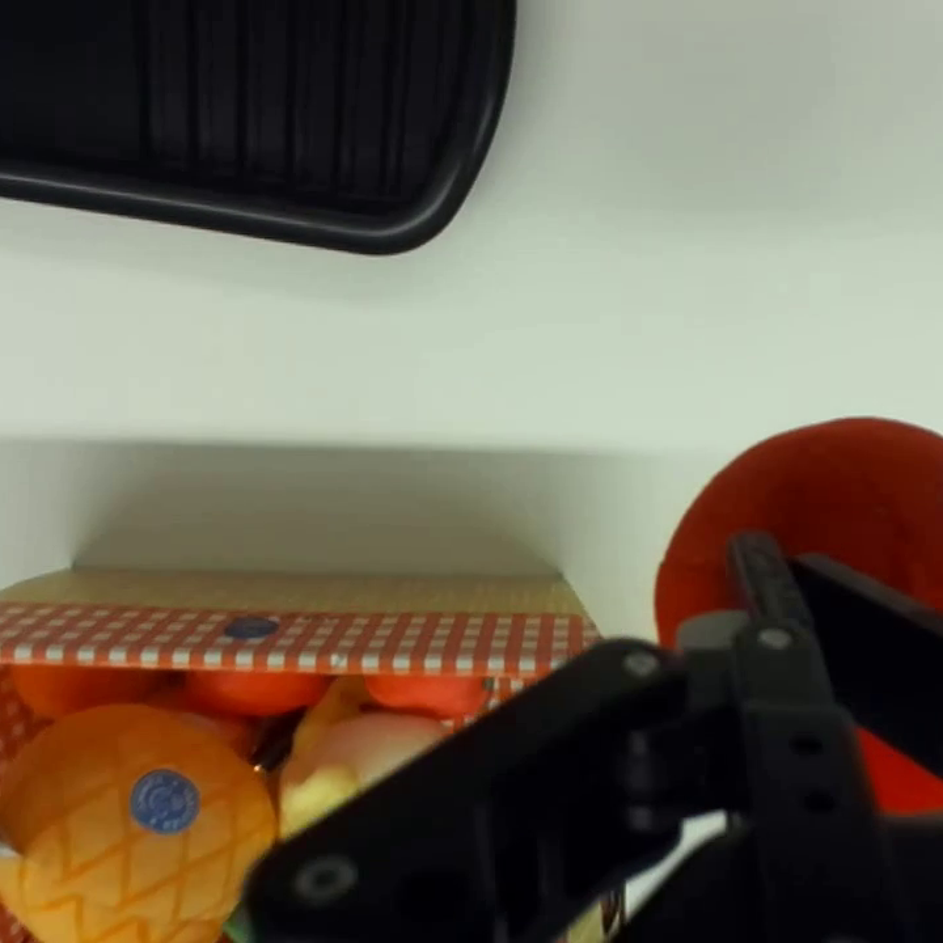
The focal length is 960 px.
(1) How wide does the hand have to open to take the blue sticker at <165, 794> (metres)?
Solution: About 0.024 metres.
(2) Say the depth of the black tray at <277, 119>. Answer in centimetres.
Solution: About 35.2 centimetres.
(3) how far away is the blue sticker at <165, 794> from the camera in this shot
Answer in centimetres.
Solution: About 33.6 centimetres.
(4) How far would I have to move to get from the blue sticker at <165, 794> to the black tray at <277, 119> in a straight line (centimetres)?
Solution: About 24.5 centimetres.
